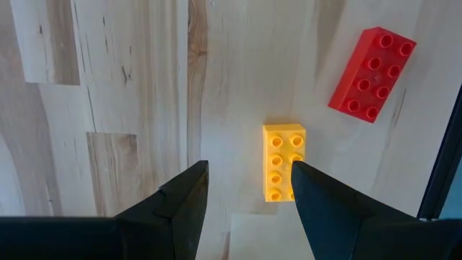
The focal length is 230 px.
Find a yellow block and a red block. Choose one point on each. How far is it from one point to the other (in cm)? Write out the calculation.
Yellow block: at (283, 159), depth ~ 18.7 cm
Red block: at (371, 72), depth ~ 16.8 cm
Gap in the image plane ~ 8.9 cm
Depth gap = 18.7 - 16.8 = 1.9 cm
Total distance = sqrt(gap in the image plane**2 + depth gap**2) = sqrt(8.9**2 + 1.9**2) = 9.1 cm
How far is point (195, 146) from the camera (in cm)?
20.7
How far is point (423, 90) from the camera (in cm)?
19.4
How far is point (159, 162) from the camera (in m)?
0.211
